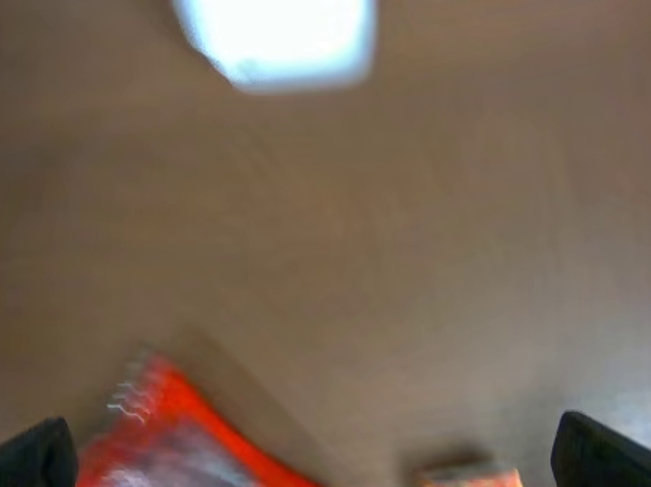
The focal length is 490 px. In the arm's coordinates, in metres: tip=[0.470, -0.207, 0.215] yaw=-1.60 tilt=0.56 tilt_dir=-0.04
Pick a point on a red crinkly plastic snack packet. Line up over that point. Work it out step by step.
Red crinkly plastic snack packet: pixel (177, 480)
Going straight down, the gripper lands at: (312, 359)
Gap right in the picture ~ -0.074 m
Gap up in the picture ~ -0.065 m
Picture right, in the arm's axes = (cos(yaw), sin(yaw)) = (cos(-1.60), sin(-1.60)) = (-0.029, -1.000)
Picture up, in the arm's axes = (-sin(yaw), cos(yaw)) = (1.000, -0.029)
Move = gap right * picture right + gap up * picture up = -0.074 * (-0.029, -1.000) + (-0.065) * (1.000, -0.029) = (-0.063, 0.076) m
New position = tip + move = (0.470, -0.207) + (-0.063, 0.076) = (0.407, -0.131) m
Distance to move = sqrt((-0.063)**2 + 0.076**2) = 0.099 m
Lined up before the move (within 0.02 m)? 0.099 >= 0.02, so no
